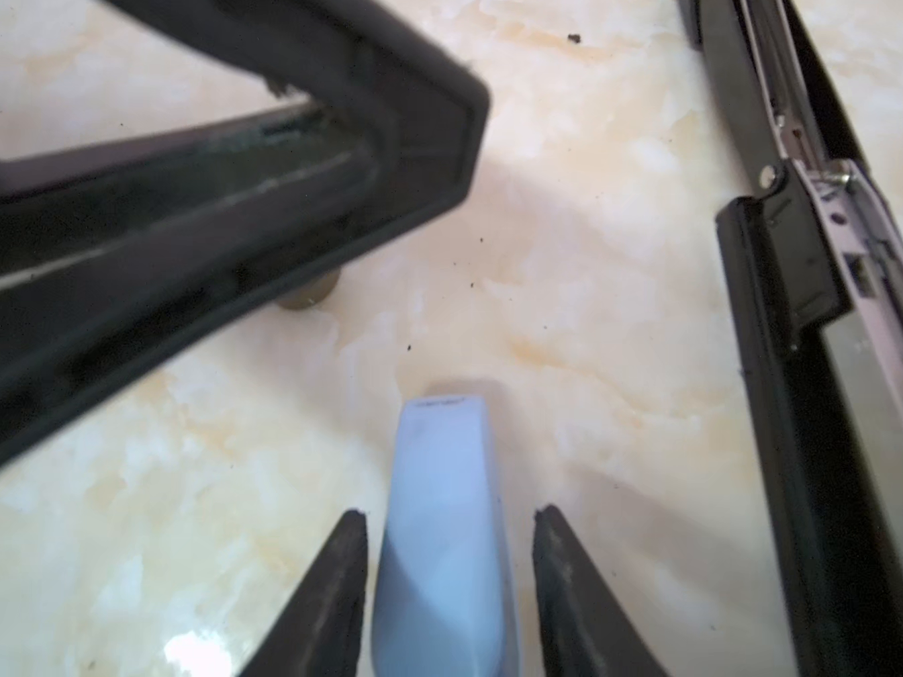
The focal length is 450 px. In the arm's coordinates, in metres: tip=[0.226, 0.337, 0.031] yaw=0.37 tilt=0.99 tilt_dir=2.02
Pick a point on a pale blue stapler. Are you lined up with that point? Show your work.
Pale blue stapler: at (441, 457)
Going straight down, the gripper lands at: (441, 532)
Gap right in the picture ≈ 0.001 m
Gap up in the picture ≈ 0.013 m
Picture right, in the arm's axes = (cos(yaw), sin(yaw)) = (cos(0.37), sin(0.37)) = (0.932, 0.362)
Picture up, in the arm's axes = (-sin(yaw), cos(yaw)) = (-0.362, 0.932)
Move = gap right × picture right + gap up × picture up = 0.001 × (0.932, 0.362) + 0.013 × (-0.362, 0.932) = (-0.004, 0.012) m
New position = tip + move = (0.226, 0.337) + (-0.004, 0.012) = (0.222, 0.349) m
Distance to move = √((-0.004)² + 0.012²) = 0.013 m
Lined up (within 0.02 m)? 0.013 < 0.02, so yes
